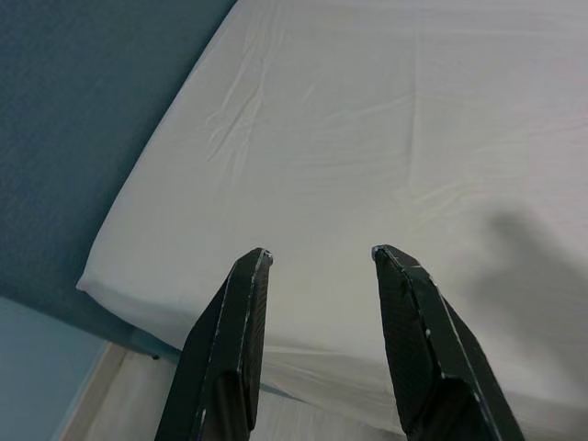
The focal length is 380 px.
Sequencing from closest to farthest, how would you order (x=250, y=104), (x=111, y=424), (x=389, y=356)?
(x=389, y=356) < (x=250, y=104) < (x=111, y=424)

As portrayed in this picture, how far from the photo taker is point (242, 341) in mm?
72

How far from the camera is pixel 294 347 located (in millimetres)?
386

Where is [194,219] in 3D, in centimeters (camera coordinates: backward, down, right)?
(-48.8, -0.3, -13.2)

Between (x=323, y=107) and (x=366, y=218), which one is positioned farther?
(x=323, y=107)

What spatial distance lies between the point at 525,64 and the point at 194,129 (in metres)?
0.491

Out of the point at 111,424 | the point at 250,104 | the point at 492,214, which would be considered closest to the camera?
the point at 492,214

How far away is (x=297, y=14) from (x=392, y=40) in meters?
0.220

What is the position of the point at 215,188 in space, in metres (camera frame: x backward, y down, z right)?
(-0.510, -0.044, -0.109)

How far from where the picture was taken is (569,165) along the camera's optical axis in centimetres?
41.1

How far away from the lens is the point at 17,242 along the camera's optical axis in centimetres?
43.6

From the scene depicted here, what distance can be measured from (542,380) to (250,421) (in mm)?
333

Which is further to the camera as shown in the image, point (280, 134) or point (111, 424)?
point (111, 424)

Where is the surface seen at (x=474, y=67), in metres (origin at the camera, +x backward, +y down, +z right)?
(-0.537, -0.223, 0.259)

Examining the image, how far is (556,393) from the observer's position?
0.306 m

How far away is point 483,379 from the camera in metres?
0.065

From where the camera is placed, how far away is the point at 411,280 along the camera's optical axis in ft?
0.278

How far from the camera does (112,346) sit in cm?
81.5

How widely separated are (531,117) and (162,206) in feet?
1.612

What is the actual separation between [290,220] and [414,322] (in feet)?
1.248

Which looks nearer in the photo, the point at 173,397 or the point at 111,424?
the point at 173,397

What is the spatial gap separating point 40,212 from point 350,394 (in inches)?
16.49

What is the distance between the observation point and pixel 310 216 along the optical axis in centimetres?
45.2
